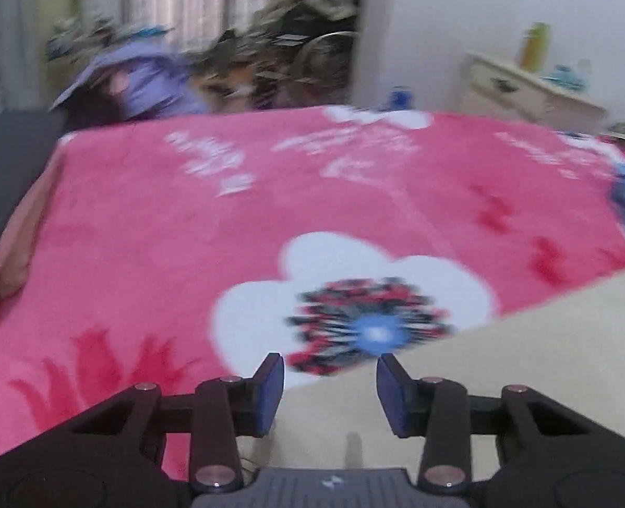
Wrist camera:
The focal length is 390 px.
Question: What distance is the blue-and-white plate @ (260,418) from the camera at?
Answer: Not found

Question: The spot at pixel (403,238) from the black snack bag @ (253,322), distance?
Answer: No black snack bag visible

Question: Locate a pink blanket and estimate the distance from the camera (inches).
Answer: (171,254), 12.7 in

